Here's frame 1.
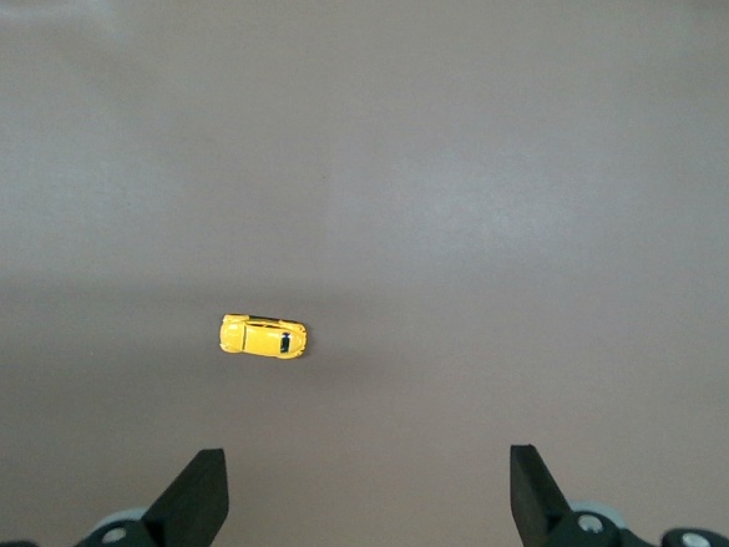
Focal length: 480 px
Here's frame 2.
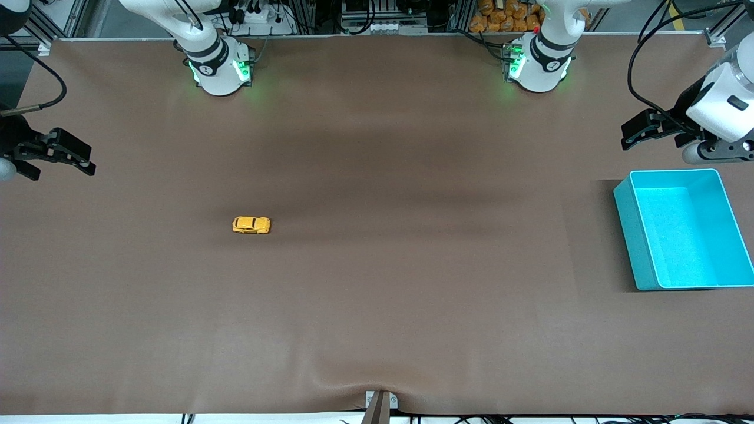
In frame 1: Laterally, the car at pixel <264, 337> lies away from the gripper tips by 14.8 cm to the left.
